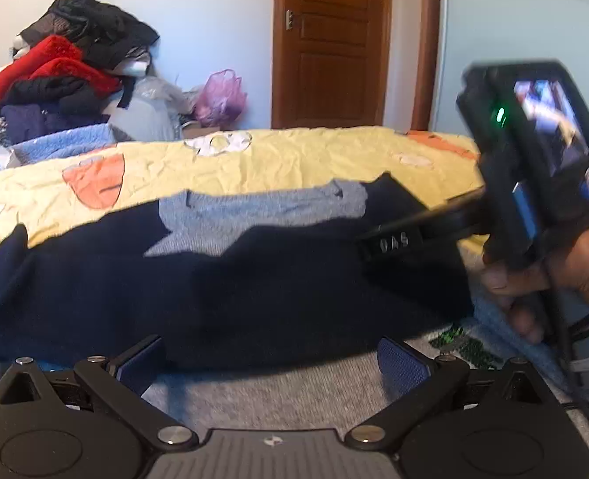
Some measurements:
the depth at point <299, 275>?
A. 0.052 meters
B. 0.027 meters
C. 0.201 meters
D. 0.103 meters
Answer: C.
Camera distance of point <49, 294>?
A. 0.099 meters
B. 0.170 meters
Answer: B.
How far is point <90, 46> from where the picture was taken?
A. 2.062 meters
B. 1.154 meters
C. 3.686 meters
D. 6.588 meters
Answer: B.
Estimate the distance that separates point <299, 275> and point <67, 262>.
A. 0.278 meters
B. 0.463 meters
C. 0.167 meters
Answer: C.
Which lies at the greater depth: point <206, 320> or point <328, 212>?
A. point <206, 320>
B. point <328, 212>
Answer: B.
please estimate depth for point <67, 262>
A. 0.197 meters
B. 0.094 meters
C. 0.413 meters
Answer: A.
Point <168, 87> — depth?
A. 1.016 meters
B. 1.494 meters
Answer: B.
